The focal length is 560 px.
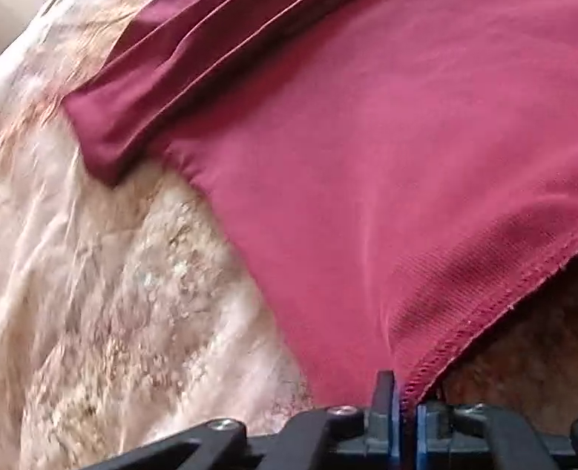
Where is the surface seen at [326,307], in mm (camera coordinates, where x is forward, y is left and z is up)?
(251, -17, -33)

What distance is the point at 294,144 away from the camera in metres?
0.33

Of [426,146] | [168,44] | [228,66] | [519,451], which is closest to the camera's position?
[519,451]

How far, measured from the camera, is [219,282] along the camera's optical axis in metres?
0.31

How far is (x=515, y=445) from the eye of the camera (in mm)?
78

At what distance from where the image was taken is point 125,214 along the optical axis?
0.39 metres

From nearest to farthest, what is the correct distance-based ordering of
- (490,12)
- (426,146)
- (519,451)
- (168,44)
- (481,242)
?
(519,451), (481,242), (426,146), (490,12), (168,44)

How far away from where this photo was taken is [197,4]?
17.55 inches

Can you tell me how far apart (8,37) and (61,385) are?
248.0 centimetres

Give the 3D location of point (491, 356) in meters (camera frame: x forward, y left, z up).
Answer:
(0.198, -0.077, -0.047)

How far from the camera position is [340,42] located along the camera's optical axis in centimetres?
36.1

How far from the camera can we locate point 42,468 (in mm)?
337

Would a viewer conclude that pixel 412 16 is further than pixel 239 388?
Yes

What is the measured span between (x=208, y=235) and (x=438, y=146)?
155mm

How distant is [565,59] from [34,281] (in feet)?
1.37

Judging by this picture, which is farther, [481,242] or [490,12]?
[490,12]

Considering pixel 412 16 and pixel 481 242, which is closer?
pixel 481 242

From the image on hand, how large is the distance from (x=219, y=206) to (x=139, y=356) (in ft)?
0.33

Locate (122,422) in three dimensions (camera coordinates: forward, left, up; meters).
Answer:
(0.307, 0.104, -0.109)

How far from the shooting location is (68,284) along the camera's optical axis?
40.2cm

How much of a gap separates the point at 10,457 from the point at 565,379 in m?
0.41

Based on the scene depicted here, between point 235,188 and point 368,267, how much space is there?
0.379 ft

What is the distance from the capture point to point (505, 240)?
0.16 m
